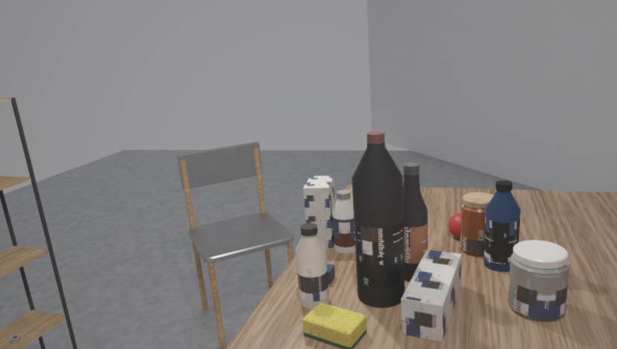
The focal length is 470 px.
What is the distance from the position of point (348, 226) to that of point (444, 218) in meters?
0.313

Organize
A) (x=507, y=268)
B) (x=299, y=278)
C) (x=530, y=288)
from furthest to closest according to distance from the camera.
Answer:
(x=507, y=268) → (x=299, y=278) → (x=530, y=288)

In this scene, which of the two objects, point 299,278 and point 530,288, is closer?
point 530,288

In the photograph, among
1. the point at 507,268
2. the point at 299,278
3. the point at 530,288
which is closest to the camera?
the point at 530,288

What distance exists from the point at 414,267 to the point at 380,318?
0.145 meters

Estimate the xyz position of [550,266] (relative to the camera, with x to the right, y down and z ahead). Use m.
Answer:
(0.382, 0.145, 0.749)

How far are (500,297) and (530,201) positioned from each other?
1.736 ft

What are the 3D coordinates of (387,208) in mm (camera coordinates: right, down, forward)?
(133, 57, 798)

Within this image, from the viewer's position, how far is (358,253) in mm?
847

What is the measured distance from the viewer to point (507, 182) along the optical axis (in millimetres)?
918

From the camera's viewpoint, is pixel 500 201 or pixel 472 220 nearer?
pixel 500 201

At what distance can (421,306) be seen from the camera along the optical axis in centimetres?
74.3

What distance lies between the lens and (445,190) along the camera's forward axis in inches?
56.35

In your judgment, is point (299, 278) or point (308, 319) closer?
point (308, 319)

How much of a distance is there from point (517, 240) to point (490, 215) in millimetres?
73

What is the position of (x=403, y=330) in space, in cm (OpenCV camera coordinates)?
(15.4, 25.3, 76.9)

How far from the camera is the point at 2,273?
1719 millimetres

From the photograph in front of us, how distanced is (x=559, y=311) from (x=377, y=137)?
40.8cm

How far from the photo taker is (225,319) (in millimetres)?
2426

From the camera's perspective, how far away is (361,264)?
2.775 ft

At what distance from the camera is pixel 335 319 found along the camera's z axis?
2.522ft

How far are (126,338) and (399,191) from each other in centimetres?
200.8

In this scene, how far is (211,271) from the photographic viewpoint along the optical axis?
82.71 inches
